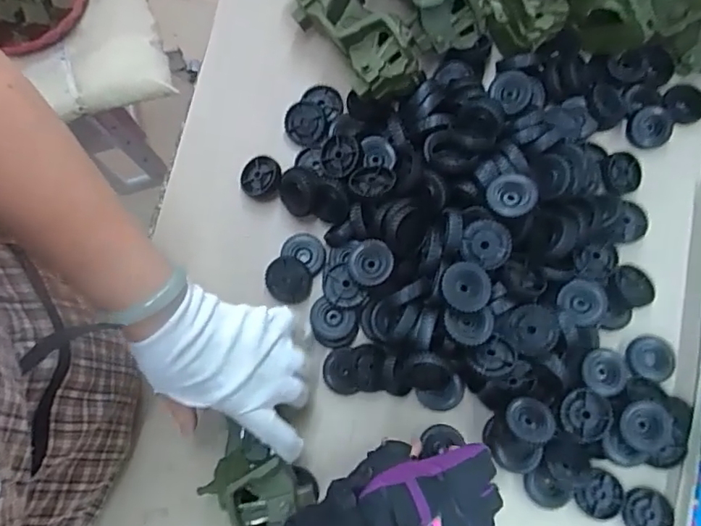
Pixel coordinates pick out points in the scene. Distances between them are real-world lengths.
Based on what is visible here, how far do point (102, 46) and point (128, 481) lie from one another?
65.6 cm

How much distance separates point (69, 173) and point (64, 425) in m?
0.173

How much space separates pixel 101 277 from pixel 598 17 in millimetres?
535

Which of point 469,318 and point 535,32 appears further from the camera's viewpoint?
point 535,32

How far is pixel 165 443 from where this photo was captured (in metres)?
0.517

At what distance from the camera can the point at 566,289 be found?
0.507 metres

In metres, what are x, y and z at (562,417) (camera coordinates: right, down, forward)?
(0.185, 0.135, 0.469)

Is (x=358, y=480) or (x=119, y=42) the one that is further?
(x=119, y=42)

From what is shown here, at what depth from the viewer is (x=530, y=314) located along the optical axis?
47.2 centimetres

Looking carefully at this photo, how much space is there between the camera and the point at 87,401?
1.286ft

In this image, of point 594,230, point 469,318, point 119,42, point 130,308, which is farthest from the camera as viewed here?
point 119,42

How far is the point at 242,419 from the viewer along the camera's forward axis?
1.350 ft

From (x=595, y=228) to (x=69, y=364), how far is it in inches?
18.35

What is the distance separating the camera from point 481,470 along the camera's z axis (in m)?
0.433

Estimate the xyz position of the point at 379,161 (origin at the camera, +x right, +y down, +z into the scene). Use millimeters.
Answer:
(29, -101, 532)

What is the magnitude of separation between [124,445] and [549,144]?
1.546 ft

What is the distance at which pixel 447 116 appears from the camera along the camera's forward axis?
517 millimetres

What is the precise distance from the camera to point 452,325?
1.509 feet

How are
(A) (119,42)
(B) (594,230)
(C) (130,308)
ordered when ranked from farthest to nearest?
1. (A) (119,42)
2. (B) (594,230)
3. (C) (130,308)

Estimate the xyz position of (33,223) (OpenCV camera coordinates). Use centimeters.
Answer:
(-19.2, -2.4, 32.4)

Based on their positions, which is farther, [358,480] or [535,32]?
[535,32]

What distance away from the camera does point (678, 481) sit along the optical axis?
491mm

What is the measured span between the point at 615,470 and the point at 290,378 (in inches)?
12.47
